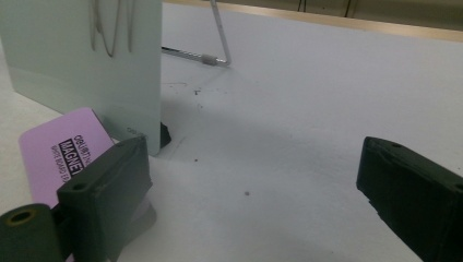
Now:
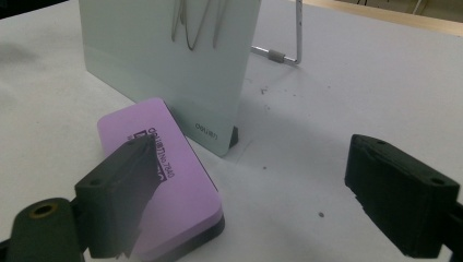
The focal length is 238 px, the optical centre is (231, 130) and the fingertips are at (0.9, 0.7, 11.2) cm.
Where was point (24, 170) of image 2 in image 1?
out of view
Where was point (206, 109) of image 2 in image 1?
[133, 112]
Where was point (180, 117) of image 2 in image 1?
[112, 124]
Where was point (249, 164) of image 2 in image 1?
[182, 159]
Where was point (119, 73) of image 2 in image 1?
[47, 89]
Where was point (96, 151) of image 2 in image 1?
[23, 169]
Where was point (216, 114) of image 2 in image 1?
[143, 114]
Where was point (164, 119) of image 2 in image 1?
[91, 126]
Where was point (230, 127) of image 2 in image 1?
[158, 125]
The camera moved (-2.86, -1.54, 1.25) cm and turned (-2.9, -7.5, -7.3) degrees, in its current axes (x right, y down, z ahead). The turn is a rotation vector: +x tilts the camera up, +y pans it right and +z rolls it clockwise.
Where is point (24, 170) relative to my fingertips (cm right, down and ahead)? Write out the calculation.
In image 1: out of view, so can't triangulate
Estimated depth ≈ 17.8 cm
Right of the camera = (x − centre x) × depth ÷ focal length = (24 − 231) × 17.8 ÷ 238 = -15.5 cm
Down from the camera = (y − centre y) × depth ÷ focal length = (170 − 130) × 17.8 ÷ 238 = 3.0 cm
From the fingertips = (right, down, depth) − fingertips = (-15.5, 3.0, 17.8) − (0.9, 0.7, 11.2) = (-16.4, 2.3, 6.6) cm
Between the fingers? no
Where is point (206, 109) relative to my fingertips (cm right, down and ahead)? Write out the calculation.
In image 1: (133, 112)
Lens distortion: small
Without the rotation = (133, 112) rotated by (2.9, 7.5, 7.3) degrees = (171, 91)
Disparity in x = 171 − 206 = -35 px
Pixels from centre = 171 − 231 = -60 px
Depth = (focal length × move right − pixels from centre × move ahead) ÷ disparity = (238 × (-2.86) − (-60) × 1.25) ÷ (-35) = (-680.68 − (-75)) ÷ (-35) = -605.68 ÷ (-35) = 17.3 cm
Right of the camera = (x − centre x) × depth ÷ focal length = (206 − 231) × 17.3 ÷ 238 = -1.8 cm
Down from the camera = (y − centre y) × depth ÷ focal length = (109 − 130) × 17.3 ÷ 238 = -1.5 cm
From the fingertips = (right, down, depth) − fingertips = (-1.8, -1.5, 17.3) − (0.9, 0.7, 11.2) = (-2.7, -2.2, 6.1) cm
Between the fingers? no
